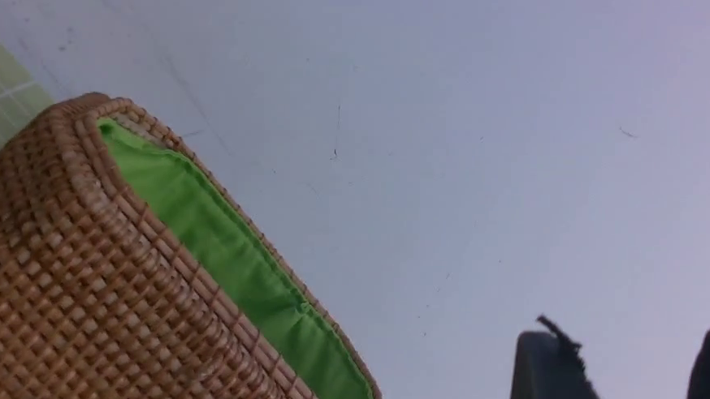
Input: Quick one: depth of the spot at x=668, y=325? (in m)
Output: 0.749
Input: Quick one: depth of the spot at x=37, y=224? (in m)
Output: 0.305
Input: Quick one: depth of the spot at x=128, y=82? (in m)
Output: 0.697
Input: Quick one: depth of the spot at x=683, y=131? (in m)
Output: 0.676
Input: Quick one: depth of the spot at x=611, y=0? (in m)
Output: 0.637
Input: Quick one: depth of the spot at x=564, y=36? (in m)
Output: 0.649
